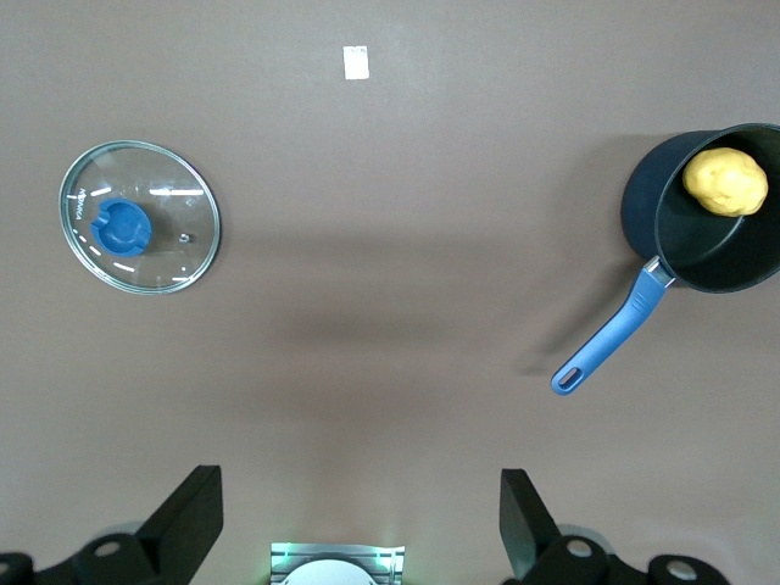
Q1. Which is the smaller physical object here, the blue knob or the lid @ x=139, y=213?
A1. The blue knob

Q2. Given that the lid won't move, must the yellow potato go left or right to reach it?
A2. Left

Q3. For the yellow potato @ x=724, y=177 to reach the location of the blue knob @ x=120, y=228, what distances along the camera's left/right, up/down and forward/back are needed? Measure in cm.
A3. Left 62 cm, down 5 cm and forward 0 cm

